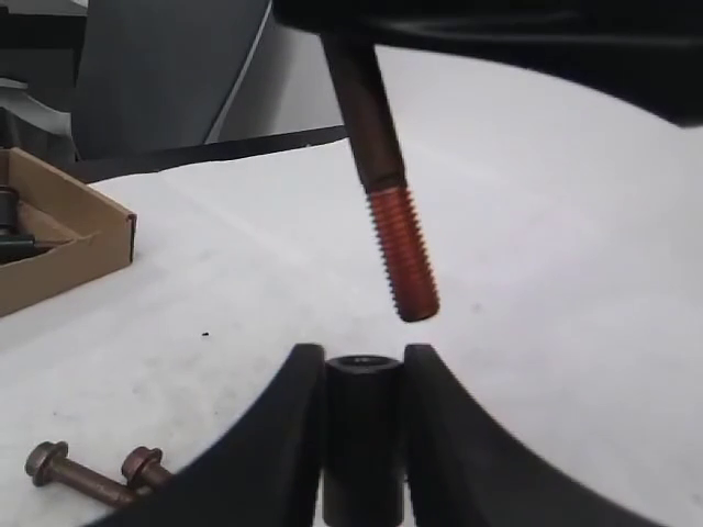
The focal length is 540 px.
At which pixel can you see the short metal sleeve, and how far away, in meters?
[363,434], 0.103 meters

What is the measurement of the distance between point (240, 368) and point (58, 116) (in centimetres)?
102.3

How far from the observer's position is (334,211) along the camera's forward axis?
0.55 m

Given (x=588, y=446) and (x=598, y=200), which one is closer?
(x=588, y=446)

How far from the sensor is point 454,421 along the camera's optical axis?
84 millimetres

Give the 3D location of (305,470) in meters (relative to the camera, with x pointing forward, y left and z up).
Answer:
(0.091, 0.008, -0.038)

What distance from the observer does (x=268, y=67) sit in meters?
0.95

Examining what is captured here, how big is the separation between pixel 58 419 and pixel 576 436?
293 mm

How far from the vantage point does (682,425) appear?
0.36m

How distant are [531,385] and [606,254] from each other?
0.28 meters

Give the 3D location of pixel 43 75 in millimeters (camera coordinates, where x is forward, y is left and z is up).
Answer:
(1187, 669, 358)

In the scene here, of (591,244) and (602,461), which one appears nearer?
(602,461)

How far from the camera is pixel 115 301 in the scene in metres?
0.37

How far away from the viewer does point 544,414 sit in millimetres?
347

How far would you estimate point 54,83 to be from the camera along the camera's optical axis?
3.971ft

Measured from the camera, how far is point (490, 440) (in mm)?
79

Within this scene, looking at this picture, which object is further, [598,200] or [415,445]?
[598,200]

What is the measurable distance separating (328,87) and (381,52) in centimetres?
11.5
